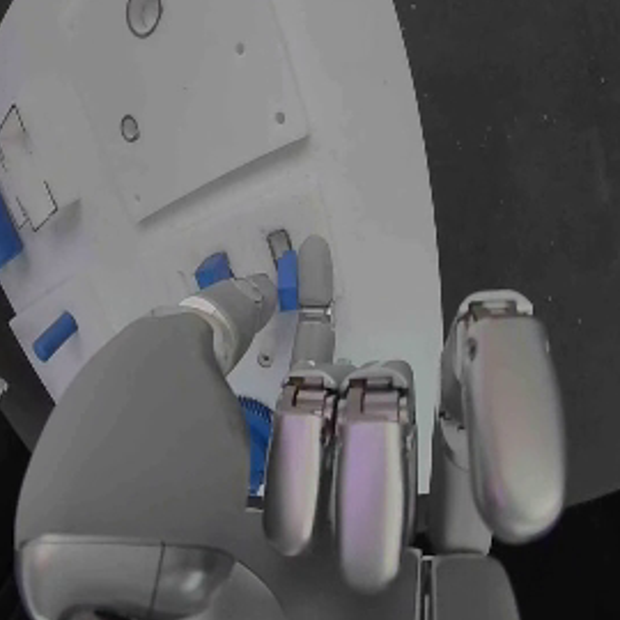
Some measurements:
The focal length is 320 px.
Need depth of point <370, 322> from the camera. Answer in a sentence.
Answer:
The depth is 17.5cm.
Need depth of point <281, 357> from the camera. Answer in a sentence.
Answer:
The depth is 19.4cm.
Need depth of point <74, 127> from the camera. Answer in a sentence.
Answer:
The depth is 14.6cm.
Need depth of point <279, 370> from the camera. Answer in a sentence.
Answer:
The depth is 20.0cm.
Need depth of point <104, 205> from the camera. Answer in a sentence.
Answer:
The depth is 16.8cm.
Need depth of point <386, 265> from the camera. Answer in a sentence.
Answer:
The depth is 16.0cm.
